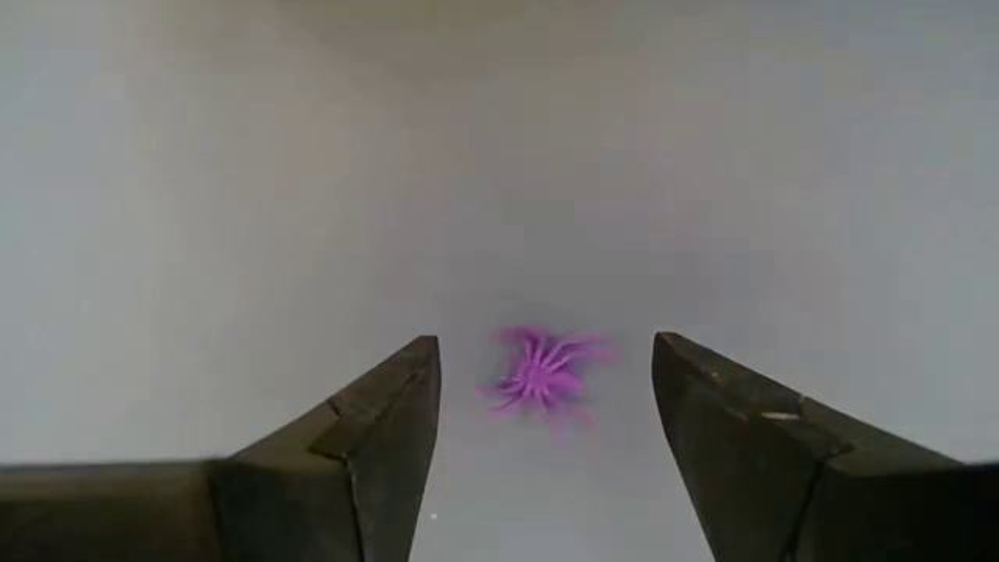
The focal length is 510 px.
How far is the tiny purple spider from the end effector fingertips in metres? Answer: About 0.019 metres
